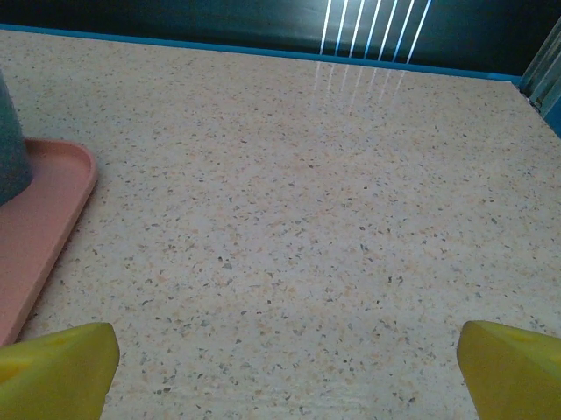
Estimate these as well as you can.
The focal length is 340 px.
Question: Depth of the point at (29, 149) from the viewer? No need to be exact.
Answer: Somewhere near 9 inches.

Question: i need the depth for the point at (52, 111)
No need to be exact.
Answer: Estimated at 11 inches.

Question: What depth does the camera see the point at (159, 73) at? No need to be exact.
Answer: Estimated at 13 inches.

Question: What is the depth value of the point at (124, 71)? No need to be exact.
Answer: The depth is 13 inches.

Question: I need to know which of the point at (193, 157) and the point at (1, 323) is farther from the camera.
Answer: I think the point at (193, 157).

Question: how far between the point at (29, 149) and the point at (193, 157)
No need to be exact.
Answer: Close to 4 inches.

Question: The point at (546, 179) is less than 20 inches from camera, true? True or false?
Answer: true

